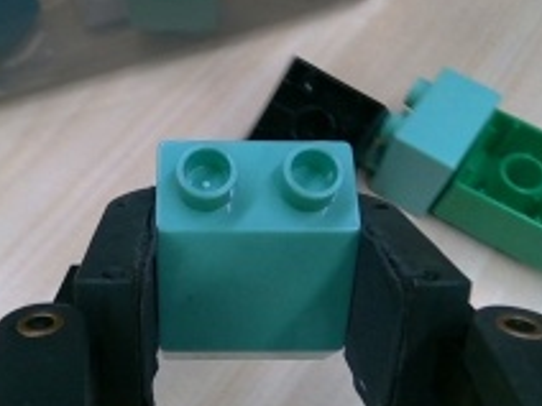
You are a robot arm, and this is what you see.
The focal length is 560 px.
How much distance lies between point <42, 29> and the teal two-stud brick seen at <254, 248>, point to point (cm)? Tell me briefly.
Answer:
The 3D distance between point <42, 29> and the teal two-stud brick seen at <254, 248> comes to 12.5 cm.
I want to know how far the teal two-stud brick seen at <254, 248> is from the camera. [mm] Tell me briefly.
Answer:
The teal two-stud brick seen at <254, 248> lies at roughly 91 mm from the camera.
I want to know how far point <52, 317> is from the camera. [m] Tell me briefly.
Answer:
In this image, the depth of point <52, 317> is roughly 0.069 m.
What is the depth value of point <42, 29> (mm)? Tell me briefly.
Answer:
The camera is separated from point <42, 29> by 172 mm.
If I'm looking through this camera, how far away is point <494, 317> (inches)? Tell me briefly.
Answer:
The estimated depth of point <494, 317> from the camera is 3.0 in.
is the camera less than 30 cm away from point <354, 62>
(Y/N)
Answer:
Y
